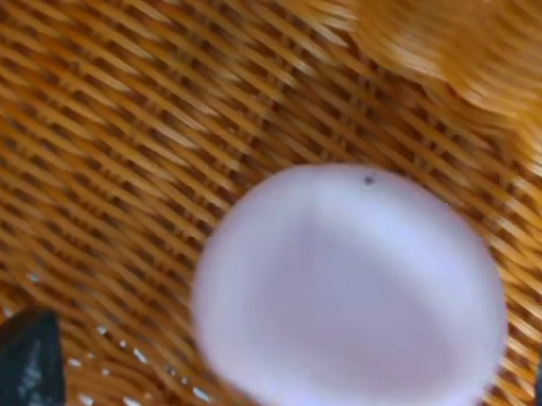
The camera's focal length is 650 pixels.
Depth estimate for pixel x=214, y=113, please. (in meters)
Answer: 0.180 m.
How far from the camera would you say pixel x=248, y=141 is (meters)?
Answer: 0.180 m.
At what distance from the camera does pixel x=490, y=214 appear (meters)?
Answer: 0.178 m.
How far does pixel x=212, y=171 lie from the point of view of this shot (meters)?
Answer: 0.182 m.
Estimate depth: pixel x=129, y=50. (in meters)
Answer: 0.180 m.
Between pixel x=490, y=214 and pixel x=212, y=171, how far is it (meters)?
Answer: 0.077 m.
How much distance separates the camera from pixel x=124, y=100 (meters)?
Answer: 0.182 m.
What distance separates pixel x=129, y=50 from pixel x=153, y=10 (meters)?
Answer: 0.013 m.
